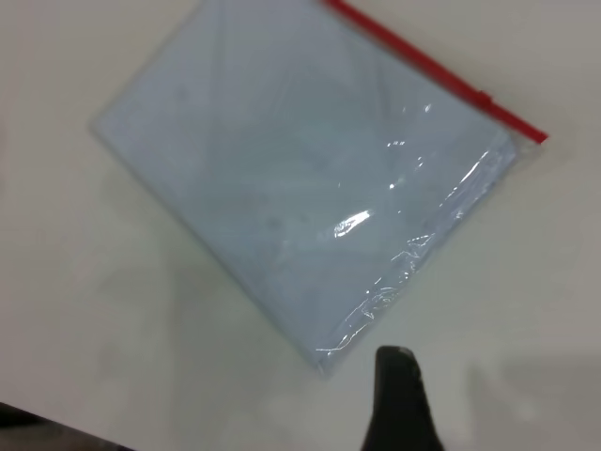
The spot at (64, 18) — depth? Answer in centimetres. 57.0cm
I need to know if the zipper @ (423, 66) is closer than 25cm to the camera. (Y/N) N
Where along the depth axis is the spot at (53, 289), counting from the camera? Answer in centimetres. 50.8cm
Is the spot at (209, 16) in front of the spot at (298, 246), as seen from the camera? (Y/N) N
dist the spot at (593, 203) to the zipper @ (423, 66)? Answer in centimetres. 16.1cm
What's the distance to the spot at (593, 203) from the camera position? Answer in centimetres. 39.2cm
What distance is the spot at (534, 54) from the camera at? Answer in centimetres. 43.0cm
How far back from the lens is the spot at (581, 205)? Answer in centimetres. 39.4cm
